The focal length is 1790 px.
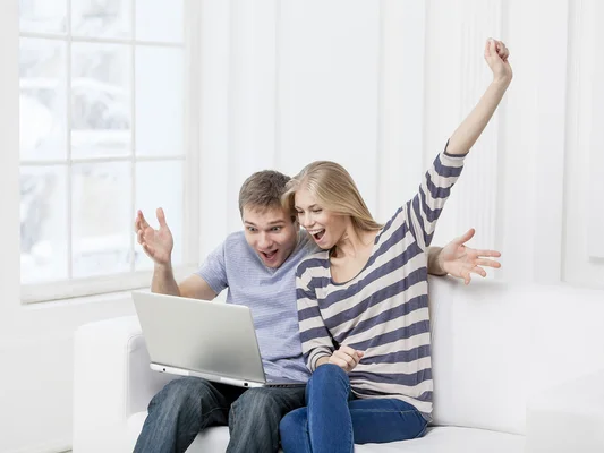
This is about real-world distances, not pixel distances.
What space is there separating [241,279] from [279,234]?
0.22 metres

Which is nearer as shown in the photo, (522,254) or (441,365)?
(441,365)

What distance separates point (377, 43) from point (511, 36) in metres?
0.77

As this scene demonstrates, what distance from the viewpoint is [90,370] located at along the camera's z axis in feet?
15.3

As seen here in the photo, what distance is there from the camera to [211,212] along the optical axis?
7.20 meters

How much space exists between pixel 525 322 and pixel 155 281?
1008mm

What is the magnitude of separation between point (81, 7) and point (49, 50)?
259mm

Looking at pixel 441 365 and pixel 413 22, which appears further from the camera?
pixel 413 22

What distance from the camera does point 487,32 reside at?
5695 mm

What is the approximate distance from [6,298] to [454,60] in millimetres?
1667

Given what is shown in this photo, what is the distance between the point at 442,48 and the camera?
597cm

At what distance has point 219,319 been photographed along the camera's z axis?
13.4ft

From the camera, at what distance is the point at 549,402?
3.39 metres

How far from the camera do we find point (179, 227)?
727cm

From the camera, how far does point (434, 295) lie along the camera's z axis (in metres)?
4.56

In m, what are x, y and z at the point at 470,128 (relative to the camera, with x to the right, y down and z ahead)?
(0.40, -0.23, 4.21)

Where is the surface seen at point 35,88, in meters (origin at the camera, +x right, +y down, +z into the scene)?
(-0.93, -0.48, 6.24)

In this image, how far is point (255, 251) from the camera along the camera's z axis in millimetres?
4867

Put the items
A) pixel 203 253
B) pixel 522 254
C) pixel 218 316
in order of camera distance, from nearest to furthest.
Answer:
pixel 218 316, pixel 522 254, pixel 203 253

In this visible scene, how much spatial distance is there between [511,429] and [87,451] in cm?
113

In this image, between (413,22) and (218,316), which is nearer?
(218,316)

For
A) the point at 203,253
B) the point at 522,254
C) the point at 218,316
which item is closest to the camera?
the point at 218,316

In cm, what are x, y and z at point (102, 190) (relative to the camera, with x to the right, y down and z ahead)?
(-75, -13, 670)
